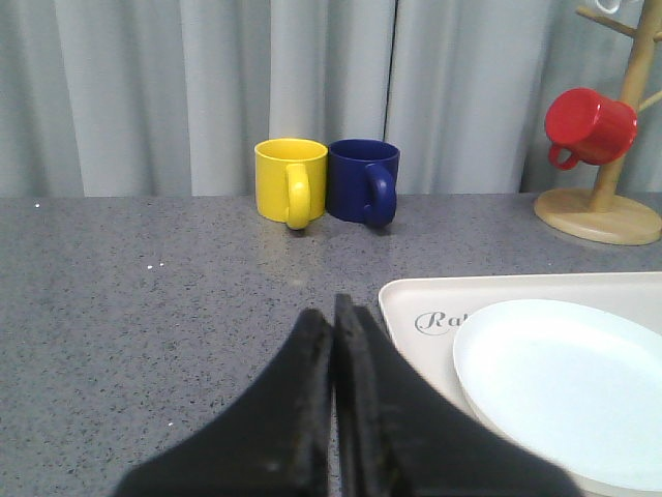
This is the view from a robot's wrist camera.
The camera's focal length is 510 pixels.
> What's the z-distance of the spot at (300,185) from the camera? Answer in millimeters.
about 557 millimeters
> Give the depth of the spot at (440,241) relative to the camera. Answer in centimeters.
about 58.5 centimeters
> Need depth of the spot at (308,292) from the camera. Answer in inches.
about 18.9 inches
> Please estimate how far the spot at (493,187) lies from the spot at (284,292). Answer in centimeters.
about 38.5 centimeters
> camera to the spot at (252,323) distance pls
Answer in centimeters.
about 43.4 centimeters
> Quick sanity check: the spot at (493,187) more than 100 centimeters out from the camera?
nope
